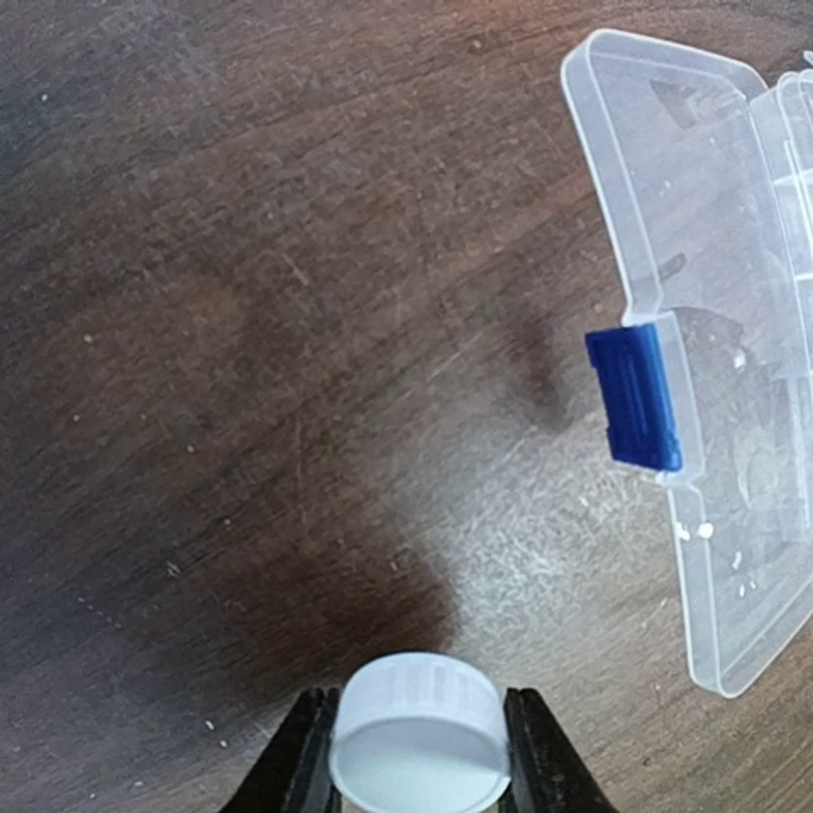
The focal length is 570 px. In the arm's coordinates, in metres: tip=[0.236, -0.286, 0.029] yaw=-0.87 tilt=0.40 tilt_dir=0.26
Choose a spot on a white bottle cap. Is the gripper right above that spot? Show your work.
White bottle cap: at (419, 746)
Spot straight below the gripper: (419, 719)
Offset right in the picture ≈ -0.003 m
Offset up in the picture ≈ 0.007 m (measured parallel to the ground, though from here the point appears below the landing spot)
Picture right, in the arm's axes = (cos(yaw), sin(yaw)) = (cos(-0.87), sin(-0.87)) = (0.645, -0.764)
Picture up, in the arm's axes = (-sin(yaw), cos(yaw)) = (0.764, 0.645)
Move = offset right × picture right + offset up × picture up = -0.003 × (0.645, -0.764) + 0.007 × (0.764, 0.645) = (0.003, 0.007) m
Goal = tip + move = (0.236, -0.286) + (0.003, 0.007) = (0.239, -0.279) m
Length of the move = √(0.003² + 0.007²) = 0.008 m
Lined up (within 0.02 m)? 0.008 < 0.02, so yes
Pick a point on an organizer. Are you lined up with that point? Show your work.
Organizer: at (768, 371)
Spot straight below the gripper: (419, 719)
Offset right in the picture ≈ 0.090 m
Offset up in the picture ≈ 0.064 m
Picture right, in the arm's axes = (cos(yaw), sin(yaw)) = (cos(-0.87), sin(-0.87)) = (0.645, -0.764)
Picture up, in the arm's axes = (-sin(yaw), cos(yaw)) = (0.764, 0.645)
Move = offset right × picture right + offset up × picture up = 0.090 × (0.645, -0.764) + 0.064 × (0.764, 0.645) = (0.107, -0.027) m
Goal = tip + move = (0.236, -0.286) + (0.107, -0.027) = (0.343, -0.313) m
Length of the move = √(0.107² + (-0.027)²) = 0.110 m
Lined up (within 0.02 m)? 0.110 ≥ 0.02, so no
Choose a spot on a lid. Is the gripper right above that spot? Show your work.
Lid: at (659, 109)
Spot straight below the gripper: (419, 719)
Offset right in the picture ≈ 0.059 m
Offset up in the picture ≈ 0.124 m
Picture right, in the arm's axes = (cos(yaw), sin(yaw)) = (cos(-0.87), sin(-0.87)) = (0.645, -0.764)
Picture up, in the arm's axes = (-sin(yaw), cos(yaw)) = (0.764, 0.645)
Move = offset right × picture right + offset up × picture up = 0.059 × (0.645, -0.764) + 0.124 × (0.764, 0.645) = (0.133, 0.035) m
Goal = tip + move = (0.236, -0.286) + (0.133, 0.035) = (0.369, -0.251) m
Length of the move = √(0.133² + 0.035²) = 0.138 m
Lined up (within 0.02 m)? 0.138 ≥ 0.02, so no
